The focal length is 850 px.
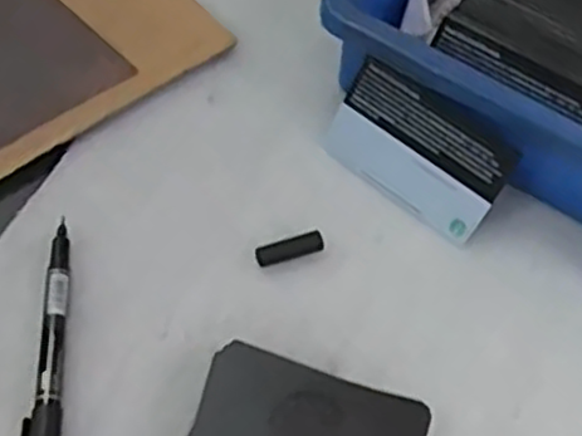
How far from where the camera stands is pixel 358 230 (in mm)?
394

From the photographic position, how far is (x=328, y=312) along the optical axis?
1.229ft

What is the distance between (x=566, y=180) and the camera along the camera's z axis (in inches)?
14.92

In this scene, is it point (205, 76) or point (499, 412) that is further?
point (205, 76)

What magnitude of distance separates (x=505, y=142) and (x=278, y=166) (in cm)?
10.5

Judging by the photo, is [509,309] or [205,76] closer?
[509,309]

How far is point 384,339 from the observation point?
374 mm

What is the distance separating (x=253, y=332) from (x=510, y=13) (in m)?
0.194

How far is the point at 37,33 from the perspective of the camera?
417 mm

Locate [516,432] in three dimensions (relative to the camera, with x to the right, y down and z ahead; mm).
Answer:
(95, 91, 357)

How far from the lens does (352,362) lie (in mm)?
368

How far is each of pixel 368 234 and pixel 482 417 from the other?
0.314 ft

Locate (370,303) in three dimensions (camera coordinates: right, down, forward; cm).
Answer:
(3.5, 3.8, 37.9)

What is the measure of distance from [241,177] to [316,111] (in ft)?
0.169

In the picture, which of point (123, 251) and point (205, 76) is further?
point (205, 76)

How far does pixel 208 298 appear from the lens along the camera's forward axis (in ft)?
1.217

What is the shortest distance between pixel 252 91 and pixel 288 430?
17.7cm

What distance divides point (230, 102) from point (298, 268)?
0.316ft

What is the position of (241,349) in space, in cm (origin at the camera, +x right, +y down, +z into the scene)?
(-1.9, 5.2, 33.6)

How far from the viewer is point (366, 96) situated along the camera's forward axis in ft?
1.310

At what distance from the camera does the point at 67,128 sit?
0.404 meters
